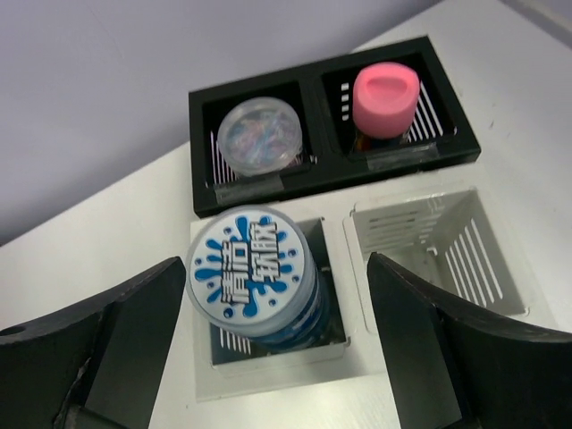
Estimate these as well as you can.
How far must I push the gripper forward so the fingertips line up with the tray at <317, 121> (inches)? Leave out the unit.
5.0
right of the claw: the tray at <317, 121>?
yep
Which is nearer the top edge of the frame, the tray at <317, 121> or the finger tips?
the tray at <317, 121>
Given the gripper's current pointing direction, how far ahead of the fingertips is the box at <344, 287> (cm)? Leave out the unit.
1.4
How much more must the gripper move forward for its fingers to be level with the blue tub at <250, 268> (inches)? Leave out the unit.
0.4
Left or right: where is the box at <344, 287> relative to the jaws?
right
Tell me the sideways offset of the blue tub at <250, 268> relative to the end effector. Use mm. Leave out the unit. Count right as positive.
-13
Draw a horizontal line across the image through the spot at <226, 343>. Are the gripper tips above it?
yep
